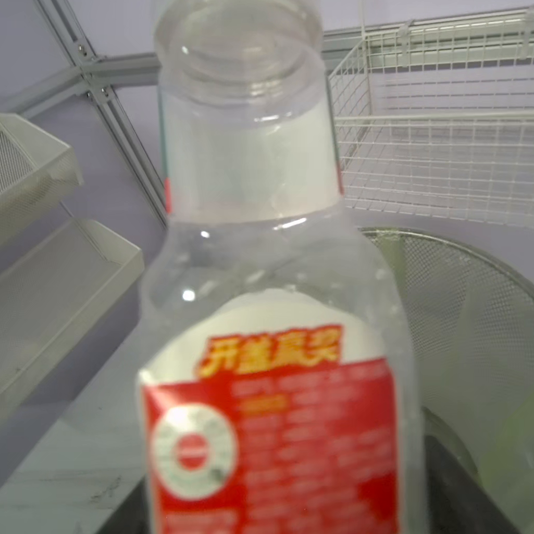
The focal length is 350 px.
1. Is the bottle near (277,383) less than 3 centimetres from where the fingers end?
no
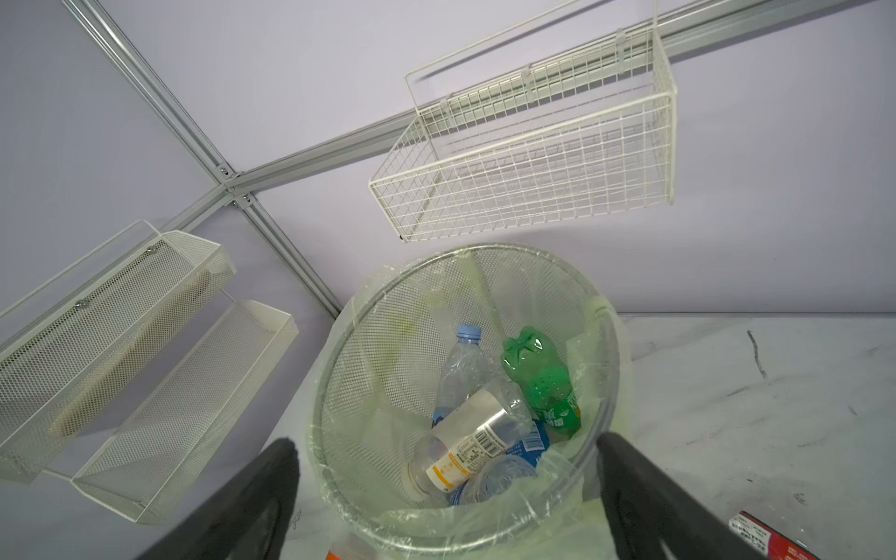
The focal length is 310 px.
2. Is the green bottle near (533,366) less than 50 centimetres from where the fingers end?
yes
